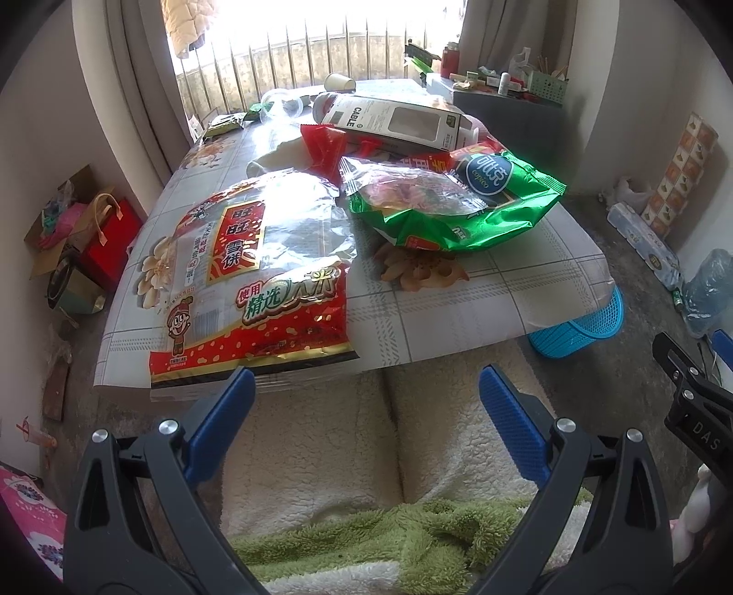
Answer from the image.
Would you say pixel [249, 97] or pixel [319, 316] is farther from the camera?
Pixel [249, 97].

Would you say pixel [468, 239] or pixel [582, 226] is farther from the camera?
Pixel [582, 226].

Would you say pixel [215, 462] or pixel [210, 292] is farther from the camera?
Pixel [210, 292].

